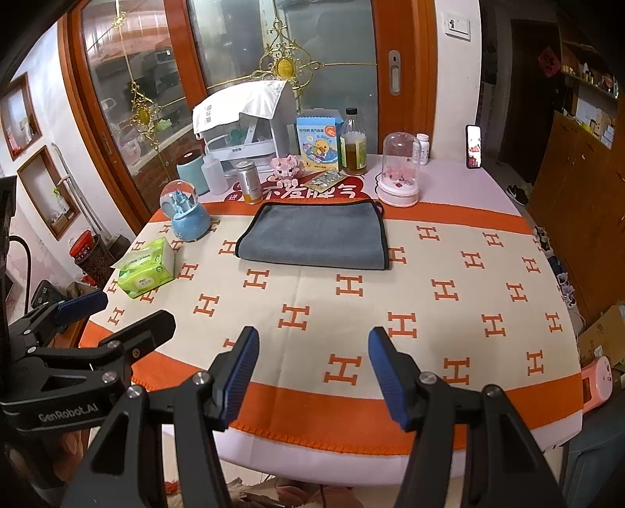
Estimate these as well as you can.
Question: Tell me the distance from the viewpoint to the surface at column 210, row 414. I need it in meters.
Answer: about 0.067 m

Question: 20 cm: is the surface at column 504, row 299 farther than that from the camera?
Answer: yes

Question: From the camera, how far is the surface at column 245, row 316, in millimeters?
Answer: about 396 mm

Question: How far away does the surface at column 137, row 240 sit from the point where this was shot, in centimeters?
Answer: about 60.4 cm

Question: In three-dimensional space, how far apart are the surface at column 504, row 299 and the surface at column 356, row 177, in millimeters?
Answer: about 507 mm

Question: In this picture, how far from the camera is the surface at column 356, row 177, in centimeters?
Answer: about 65.4 cm

